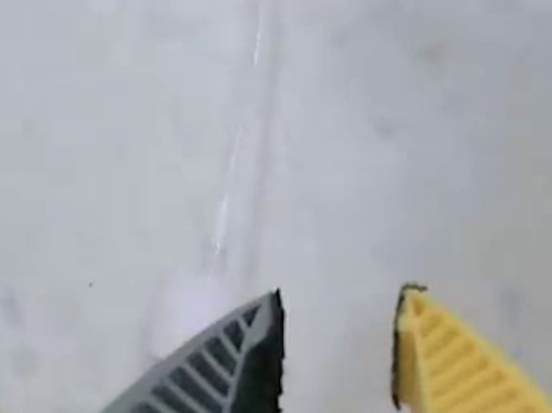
### From where this photo was taken, how far away is the spot at column 222, row 398? Report lengths in mm.
As far as I can tell, the spot at column 222, row 398 is 105 mm from the camera.

### Okay, the spot at column 79, row 22 versus the spot at column 418, row 172: which one's closer to the camera?
Comparing the spot at column 79, row 22 with the spot at column 418, row 172, the nearer to the camera is the spot at column 418, row 172.

### How far do you reckon the spot at column 222, row 398 is from the spot at column 418, row 172? Report lengths in mm.
The spot at column 418, row 172 lies at a distance from the spot at column 222, row 398 of about 90 mm.

### Find the distance between the spot at column 192, row 69 and the camera. Report lengths in mm.
The spot at column 192, row 69 has a depth from the camera of 209 mm.

